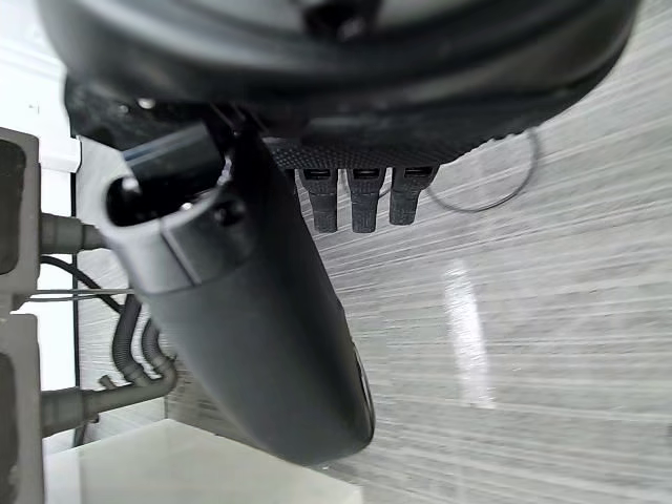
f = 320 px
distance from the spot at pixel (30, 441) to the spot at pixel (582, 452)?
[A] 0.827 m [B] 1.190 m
A
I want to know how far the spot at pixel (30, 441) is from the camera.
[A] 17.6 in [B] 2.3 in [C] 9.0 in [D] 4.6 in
A
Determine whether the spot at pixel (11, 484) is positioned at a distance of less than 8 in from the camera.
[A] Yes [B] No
B
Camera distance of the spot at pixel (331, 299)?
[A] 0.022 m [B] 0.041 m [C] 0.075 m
C
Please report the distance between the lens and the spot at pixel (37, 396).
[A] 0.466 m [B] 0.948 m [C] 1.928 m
A
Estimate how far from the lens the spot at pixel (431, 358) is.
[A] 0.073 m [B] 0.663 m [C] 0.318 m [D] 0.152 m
B
